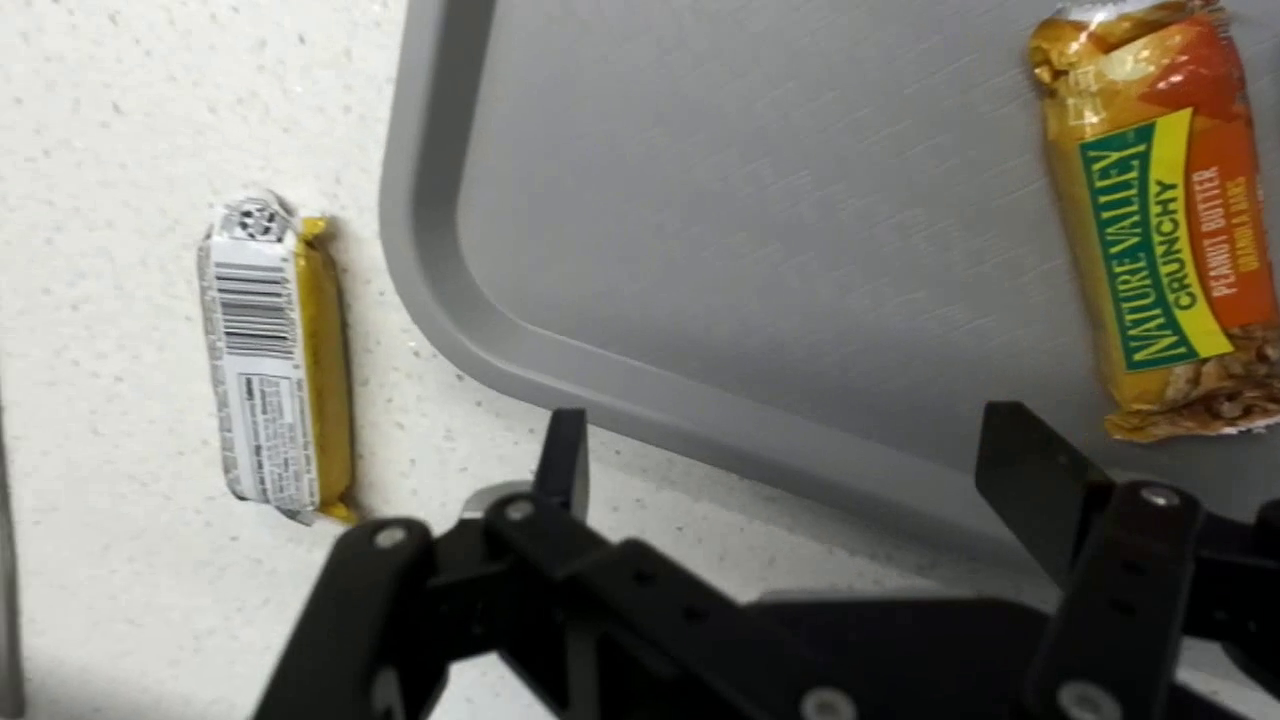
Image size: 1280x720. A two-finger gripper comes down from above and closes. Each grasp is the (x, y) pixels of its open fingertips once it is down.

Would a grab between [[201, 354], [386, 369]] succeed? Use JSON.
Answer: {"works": true}

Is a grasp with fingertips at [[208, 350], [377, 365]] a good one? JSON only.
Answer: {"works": true}

